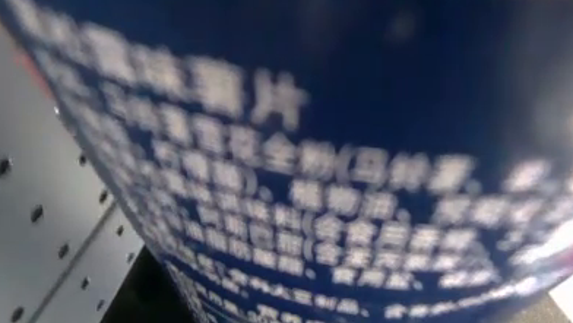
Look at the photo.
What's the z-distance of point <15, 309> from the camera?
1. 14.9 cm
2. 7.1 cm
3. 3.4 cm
1

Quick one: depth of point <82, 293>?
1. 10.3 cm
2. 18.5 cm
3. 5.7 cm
2

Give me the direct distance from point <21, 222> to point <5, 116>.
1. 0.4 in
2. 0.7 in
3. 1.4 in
3

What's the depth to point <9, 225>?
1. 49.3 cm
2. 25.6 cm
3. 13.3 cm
3

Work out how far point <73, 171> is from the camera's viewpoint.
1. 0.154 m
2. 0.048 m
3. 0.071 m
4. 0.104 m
1

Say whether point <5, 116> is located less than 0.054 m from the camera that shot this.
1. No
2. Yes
1

